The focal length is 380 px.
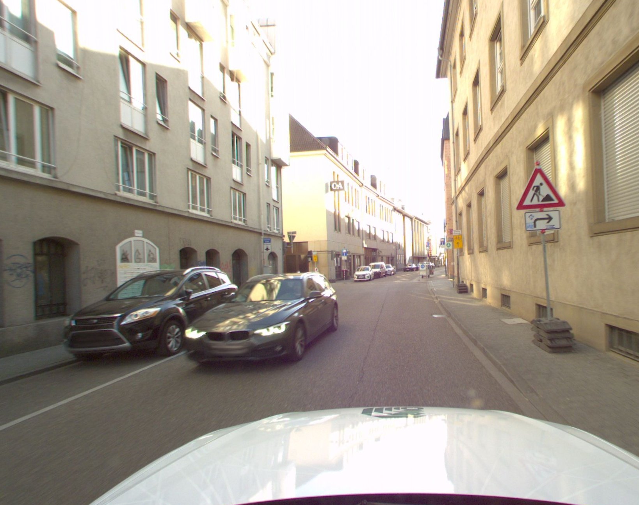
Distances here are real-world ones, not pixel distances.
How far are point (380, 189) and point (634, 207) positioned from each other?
5967cm

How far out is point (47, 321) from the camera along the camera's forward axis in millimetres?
9281

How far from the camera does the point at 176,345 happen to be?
26.3 ft

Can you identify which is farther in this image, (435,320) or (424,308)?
(424,308)

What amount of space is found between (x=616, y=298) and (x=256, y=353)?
544cm

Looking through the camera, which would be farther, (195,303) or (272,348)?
(195,303)

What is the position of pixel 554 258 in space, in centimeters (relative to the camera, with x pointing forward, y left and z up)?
(661, -454, -12)

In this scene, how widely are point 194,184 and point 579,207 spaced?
14.0m

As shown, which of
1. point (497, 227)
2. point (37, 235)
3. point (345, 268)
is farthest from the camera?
point (345, 268)

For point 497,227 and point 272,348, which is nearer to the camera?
point 272,348

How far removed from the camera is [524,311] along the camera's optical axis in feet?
27.7

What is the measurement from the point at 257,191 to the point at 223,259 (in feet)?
17.5

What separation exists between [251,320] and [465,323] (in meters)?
5.21

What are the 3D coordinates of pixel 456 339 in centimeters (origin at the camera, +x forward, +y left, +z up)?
(731, -280, -177)

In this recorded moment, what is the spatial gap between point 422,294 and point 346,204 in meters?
25.8

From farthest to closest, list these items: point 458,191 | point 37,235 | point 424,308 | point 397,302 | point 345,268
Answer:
point 345,268
point 458,191
point 397,302
point 424,308
point 37,235

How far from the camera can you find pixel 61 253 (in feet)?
33.7

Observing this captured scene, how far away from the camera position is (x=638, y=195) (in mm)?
4401

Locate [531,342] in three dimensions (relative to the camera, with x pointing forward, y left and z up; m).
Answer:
(5.97, -3.69, -1.54)

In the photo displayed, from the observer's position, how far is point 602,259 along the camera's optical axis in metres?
5.01

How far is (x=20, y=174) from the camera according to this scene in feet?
28.8

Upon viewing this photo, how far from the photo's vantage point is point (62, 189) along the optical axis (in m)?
9.69

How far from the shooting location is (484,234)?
44.5 ft
